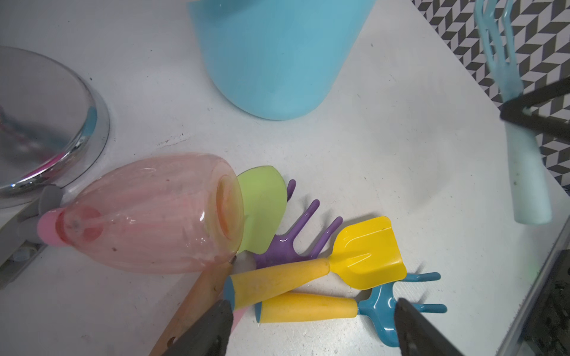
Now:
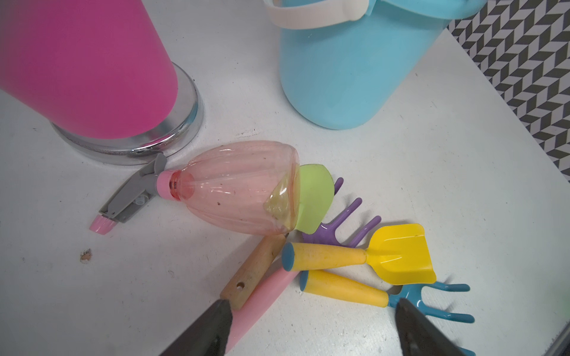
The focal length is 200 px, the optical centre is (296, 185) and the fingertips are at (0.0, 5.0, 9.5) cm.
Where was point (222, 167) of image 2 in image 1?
[123, 199]
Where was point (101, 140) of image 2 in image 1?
out of view
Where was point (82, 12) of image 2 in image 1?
out of view
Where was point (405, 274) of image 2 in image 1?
[374, 274]
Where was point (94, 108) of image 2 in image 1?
out of view
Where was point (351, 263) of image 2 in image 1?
[312, 278]
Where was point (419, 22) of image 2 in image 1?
out of view
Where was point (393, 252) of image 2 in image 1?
[360, 252]
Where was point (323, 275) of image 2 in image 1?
[279, 300]
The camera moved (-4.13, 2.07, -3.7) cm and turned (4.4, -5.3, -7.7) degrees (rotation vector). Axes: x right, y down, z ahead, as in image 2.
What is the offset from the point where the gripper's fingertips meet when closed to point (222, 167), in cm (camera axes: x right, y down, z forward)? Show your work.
Match in image 1: (123, 199)
Lens distortion: small
Without the rotation = (123, 199) rotated by (-4.4, 5.3, 7.7) degrees = (151, 192)
Disparity in x = 151 - 222 = -71 px
Pixels from centre = 151 - 296 = -145 px
Depth = (focal length * move right - pixels from centre * move ahead) / disparity = (200 * (-4.13) - (-145) * (-3.7)) / (-71) = (-826 - 536.5) / (-71) = -1362.5 / (-71) = 19.2 cm
Right of the camera = (x - centre x) * depth / focal length = (222 - 296) * 19.2 / 200 = -7.1 cm
Down from the camera = (y - centre y) * depth / focal length = (167 - 185) * 19.2 / 200 = -1.7 cm
From the fingertips = (right, down, depth) - fingertips = (-7.1, -1.7, 19.2) - (0.0, 5.0, 9.5) = (-7.1, -6.7, 9.7) cm
Would the fingertips close on that exact spot? no
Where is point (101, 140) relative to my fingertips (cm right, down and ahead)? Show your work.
Match in image 1: out of view, so can't triangulate
Depth: about 20.0 cm
Right of the camera: about -19.6 cm
Down from the camera: about -4.3 cm
From the fingertips = (right, down, depth) - fingertips = (-19.6, -4.3, 20.0) - (0.0, 5.0, 9.5) = (-19.6, -9.3, 10.5) cm
Would the fingertips close on that exact spot? no
